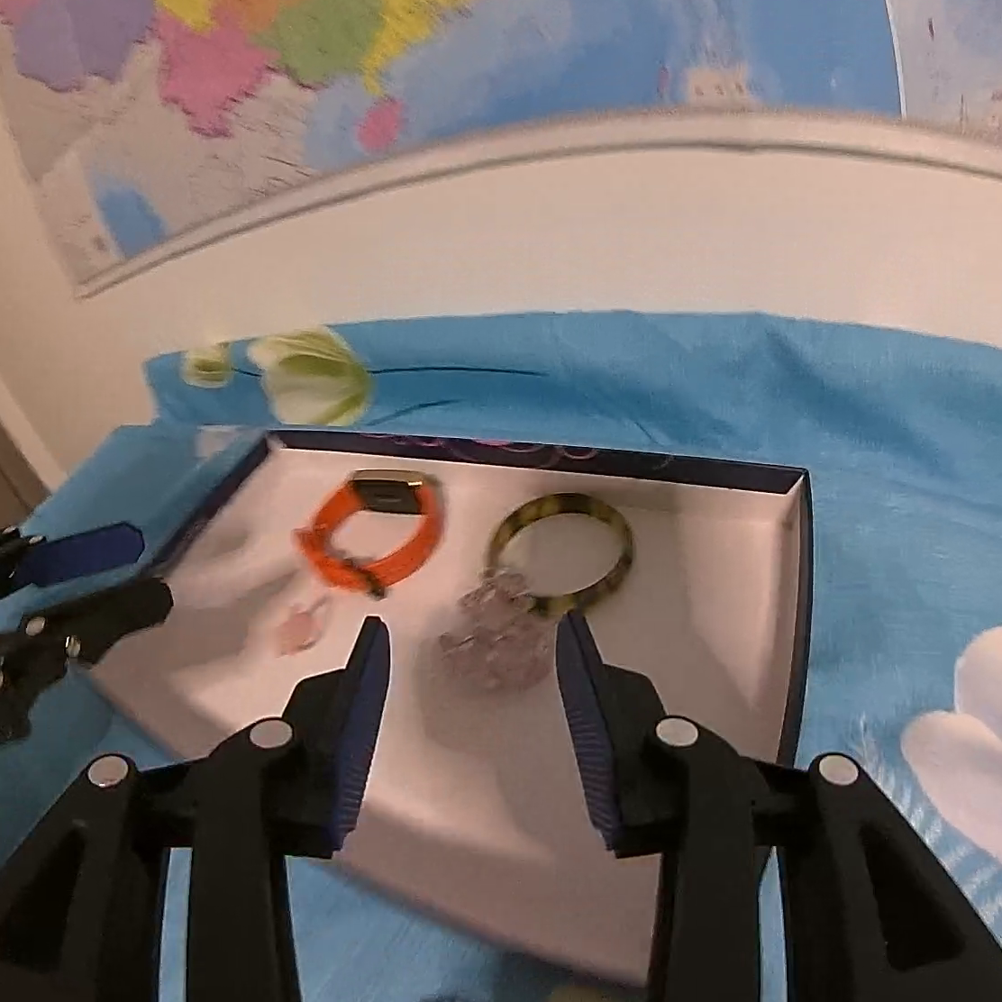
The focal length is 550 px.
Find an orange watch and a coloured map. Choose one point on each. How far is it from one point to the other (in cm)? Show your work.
Orange watch: pixel (378, 491), depth ≈ 27.1 cm
Coloured map: pixel (163, 96), depth ≈ 29.2 cm
Offset in the image plane ≈ 35.7 cm
Depth offset = 29.2 - 27.1 = 2.1 cm
Distance = √(offset in the image plane² + depth offset²) = √(35.7² + 2.1²) = 35.8 cm
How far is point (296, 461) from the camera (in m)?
0.328
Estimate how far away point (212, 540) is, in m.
0.292
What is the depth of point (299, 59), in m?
0.245
